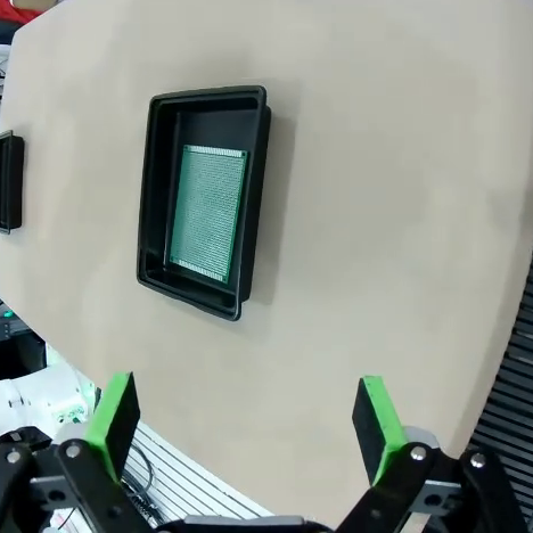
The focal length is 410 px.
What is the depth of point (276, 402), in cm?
35.4
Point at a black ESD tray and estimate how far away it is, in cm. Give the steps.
Position in the image: (229, 117)
Edges: (190, 303), (212, 89)
Size in the image = sqrt((212 - 190)^2 + (303 - 89)^2) = 215 px
Actual size ≈ 18.9 cm
Distance from the camera = focal length * actual size / size in the image = 410 * 18.9 / 215 = 36.0 cm
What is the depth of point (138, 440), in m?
0.747
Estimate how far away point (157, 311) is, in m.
0.443
